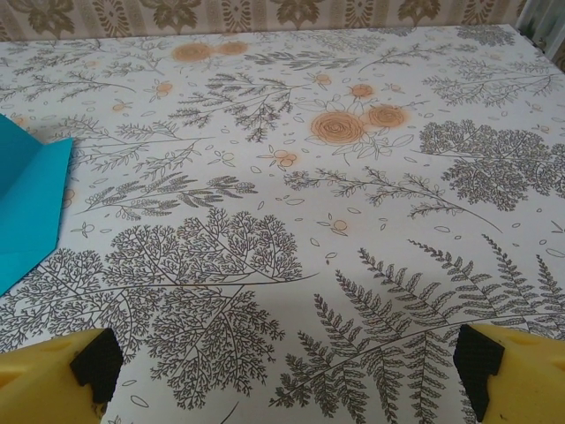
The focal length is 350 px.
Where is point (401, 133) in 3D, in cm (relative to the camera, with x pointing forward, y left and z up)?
(25.6, -8.6, 5.8)

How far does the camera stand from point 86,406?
0.079m

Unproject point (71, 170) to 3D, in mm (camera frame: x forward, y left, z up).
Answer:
(235, 147, 29)

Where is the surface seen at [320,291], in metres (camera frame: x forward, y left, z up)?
(0.176, -0.018, -0.041)

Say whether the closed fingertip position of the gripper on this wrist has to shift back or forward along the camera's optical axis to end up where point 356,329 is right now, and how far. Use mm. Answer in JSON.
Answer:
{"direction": "forward", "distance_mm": 69}

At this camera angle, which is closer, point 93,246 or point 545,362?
point 545,362

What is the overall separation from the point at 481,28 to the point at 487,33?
11 mm

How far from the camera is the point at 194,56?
13.24 inches

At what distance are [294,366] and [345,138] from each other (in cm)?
16.4

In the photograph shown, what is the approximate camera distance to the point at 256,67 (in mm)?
321

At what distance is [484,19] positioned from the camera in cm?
39.8

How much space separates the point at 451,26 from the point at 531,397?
44.3cm

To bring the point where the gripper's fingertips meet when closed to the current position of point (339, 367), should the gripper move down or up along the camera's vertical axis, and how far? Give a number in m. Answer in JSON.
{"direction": "down", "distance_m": 0.033}

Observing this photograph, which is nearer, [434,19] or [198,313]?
[198,313]

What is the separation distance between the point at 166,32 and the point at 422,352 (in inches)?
15.62

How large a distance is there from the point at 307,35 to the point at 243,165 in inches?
8.12

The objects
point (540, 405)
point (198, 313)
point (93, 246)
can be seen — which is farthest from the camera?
point (93, 246)

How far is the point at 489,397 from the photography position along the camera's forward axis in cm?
8.1

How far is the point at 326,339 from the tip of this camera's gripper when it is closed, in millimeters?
73

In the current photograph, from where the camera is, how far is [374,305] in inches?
6.72

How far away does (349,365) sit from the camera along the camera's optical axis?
0.501 ft

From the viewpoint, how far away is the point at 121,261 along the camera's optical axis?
0.188 m

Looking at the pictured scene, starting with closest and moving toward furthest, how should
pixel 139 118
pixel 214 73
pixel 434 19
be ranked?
pixel 139 118
pixel 214 73
pixel 434 19

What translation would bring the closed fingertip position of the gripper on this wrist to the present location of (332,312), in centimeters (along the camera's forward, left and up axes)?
(7.5, -2.2, -1.4)

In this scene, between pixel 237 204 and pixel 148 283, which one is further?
pixel 237 204

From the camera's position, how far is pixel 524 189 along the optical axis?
0.716 feet

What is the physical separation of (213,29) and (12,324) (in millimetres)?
341
